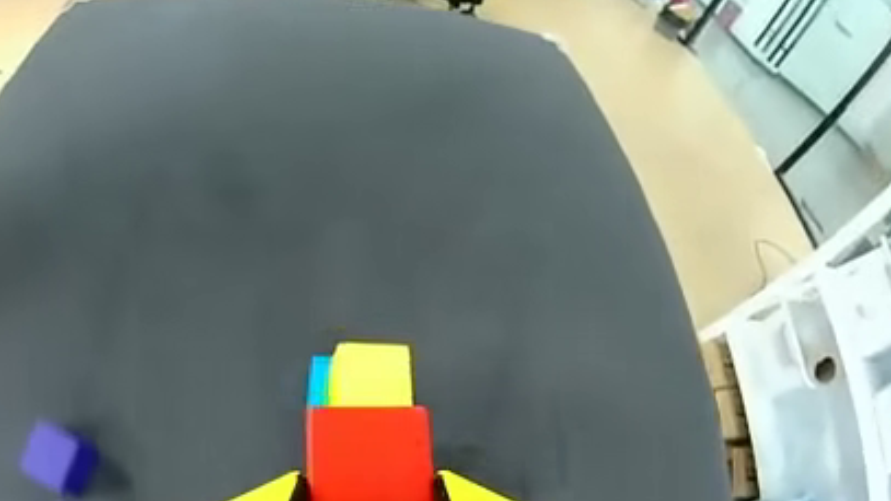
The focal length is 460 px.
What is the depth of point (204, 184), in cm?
31.2
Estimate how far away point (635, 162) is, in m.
1.847
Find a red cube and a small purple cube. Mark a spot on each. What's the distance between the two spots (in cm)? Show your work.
Red cube: pixel (368, 458), depth: about 11.2 cm
Small purple cube: pixel (58, 458), depth: about 18.3 cm
Difference in the image plane: about 16.7 cm
Depth difference = 18.3 - 11.2 = 7.1 cm
Straight-line distance = sqrt(difference in the image plane^2 + depth difference^2) = sqrt(16.7^2 + 7.1^2) = 18.1 cm
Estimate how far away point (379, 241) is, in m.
0.323
